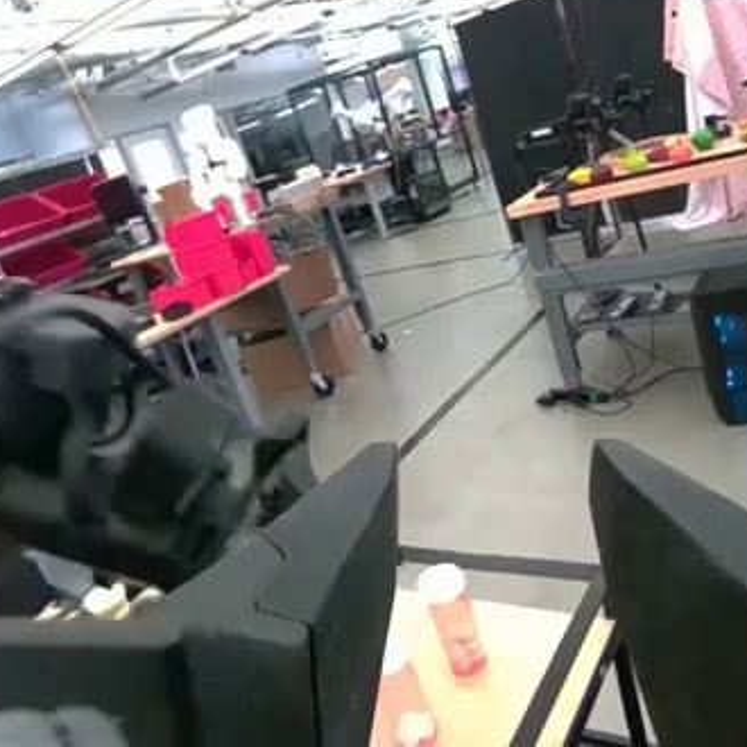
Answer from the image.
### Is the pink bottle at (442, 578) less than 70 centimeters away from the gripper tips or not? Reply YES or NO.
YES

